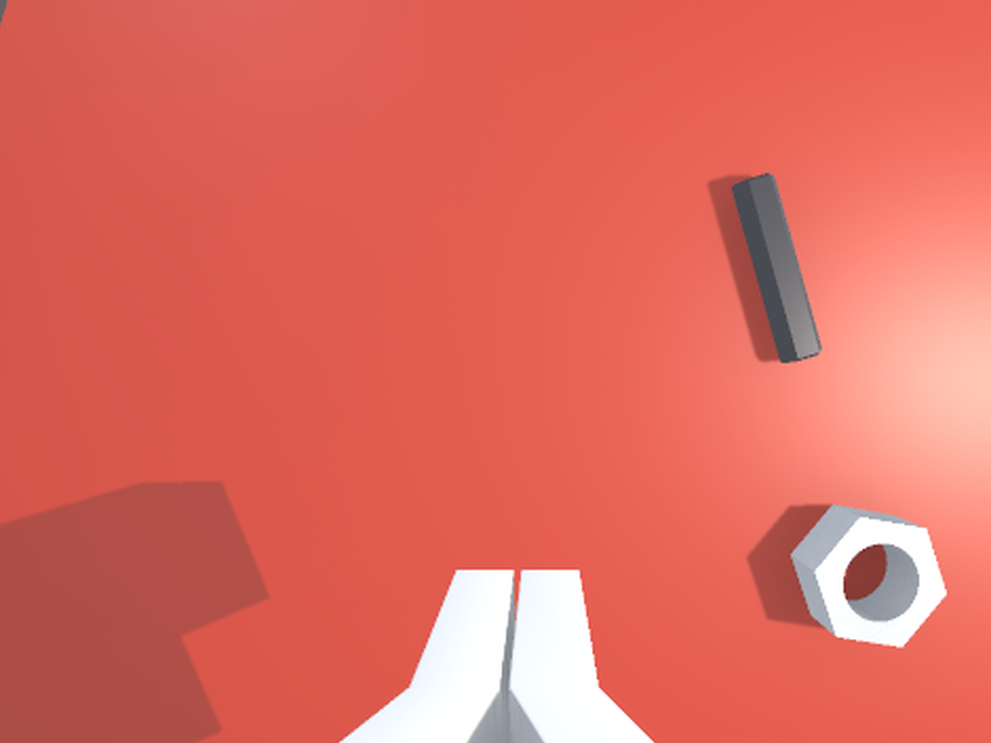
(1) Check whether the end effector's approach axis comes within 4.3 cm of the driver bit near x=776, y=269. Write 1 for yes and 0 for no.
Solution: 0
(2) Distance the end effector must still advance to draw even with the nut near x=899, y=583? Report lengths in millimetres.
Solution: Approximately 60 mm.
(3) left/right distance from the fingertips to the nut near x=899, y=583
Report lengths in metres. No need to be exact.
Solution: Right by 0.08 m.
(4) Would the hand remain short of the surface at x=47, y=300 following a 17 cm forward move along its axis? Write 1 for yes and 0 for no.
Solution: 0
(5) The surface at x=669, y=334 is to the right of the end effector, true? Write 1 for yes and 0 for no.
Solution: 1
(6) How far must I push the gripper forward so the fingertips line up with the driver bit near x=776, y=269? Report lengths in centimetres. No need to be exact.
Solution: Approximately 8 cm.
